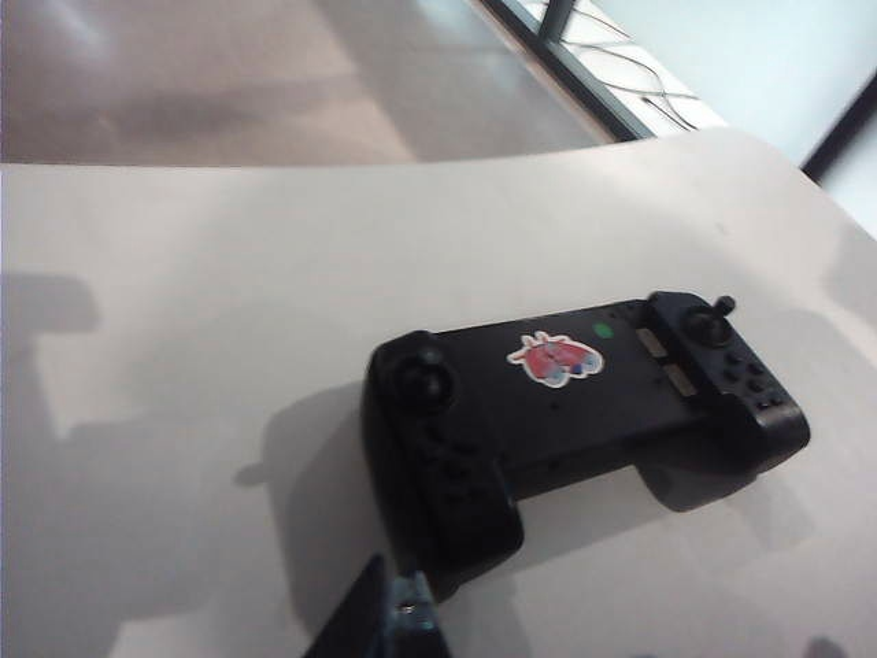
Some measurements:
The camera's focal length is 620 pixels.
**Question:** How wide is the red cartoon sticker, so I know how far to open the claw, in cm? Leave out the unit.
**Answer:** 3.7

